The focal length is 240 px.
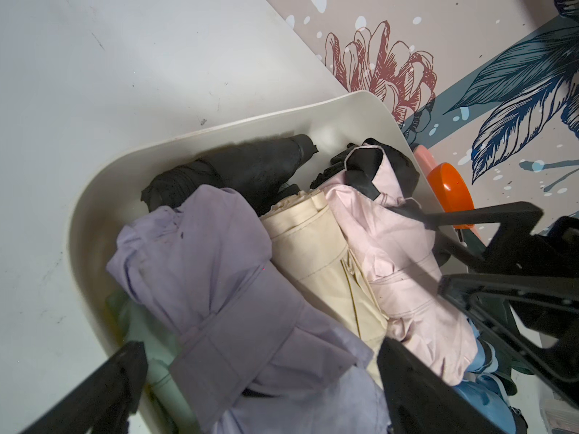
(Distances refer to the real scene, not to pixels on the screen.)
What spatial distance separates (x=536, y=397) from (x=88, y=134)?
85.5 cm

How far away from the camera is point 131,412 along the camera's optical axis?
80 mm

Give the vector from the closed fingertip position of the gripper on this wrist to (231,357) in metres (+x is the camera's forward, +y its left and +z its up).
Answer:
(0.009, 0.015, -0.008)

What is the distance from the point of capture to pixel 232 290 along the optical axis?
4.20 inches

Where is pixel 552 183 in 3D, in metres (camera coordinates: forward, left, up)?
(0.569, -0.540, 0.067)

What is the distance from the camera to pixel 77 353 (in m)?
0.14

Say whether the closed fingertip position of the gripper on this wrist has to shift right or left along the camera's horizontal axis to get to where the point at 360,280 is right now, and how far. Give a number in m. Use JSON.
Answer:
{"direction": "right", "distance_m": 0.054}

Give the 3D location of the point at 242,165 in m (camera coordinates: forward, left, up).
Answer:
(0.173, 0.034, 0.035)

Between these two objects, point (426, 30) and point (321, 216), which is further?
point (426, 30)

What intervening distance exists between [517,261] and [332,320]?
18.7 cm

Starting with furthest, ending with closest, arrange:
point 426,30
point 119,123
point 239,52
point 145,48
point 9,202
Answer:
point 426,30, point 239,52, point 145,48, point 119,123, point 9,202

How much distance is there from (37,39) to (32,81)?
38 mm

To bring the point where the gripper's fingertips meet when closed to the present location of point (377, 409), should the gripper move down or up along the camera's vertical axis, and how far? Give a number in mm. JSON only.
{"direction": "down", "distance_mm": 36}

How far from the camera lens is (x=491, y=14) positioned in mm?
388

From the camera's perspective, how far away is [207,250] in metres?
0.10

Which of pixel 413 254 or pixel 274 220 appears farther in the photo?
pixel 413 254

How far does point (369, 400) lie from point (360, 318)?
0.133ft

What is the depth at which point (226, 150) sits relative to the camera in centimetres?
17.1

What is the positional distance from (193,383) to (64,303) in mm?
105

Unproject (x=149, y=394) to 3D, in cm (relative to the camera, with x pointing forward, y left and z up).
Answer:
(10.6, 6.4, -7.6)

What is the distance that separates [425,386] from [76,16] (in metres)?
0.33

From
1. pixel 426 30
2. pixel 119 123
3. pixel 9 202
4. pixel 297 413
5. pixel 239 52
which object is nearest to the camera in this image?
pixel 297 413

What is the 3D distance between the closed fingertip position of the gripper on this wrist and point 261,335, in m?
0.01

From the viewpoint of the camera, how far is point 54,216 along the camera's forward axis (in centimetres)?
14.5

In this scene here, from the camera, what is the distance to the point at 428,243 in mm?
198

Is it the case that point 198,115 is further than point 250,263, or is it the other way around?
point 198,115

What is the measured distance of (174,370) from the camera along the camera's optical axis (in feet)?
0.34
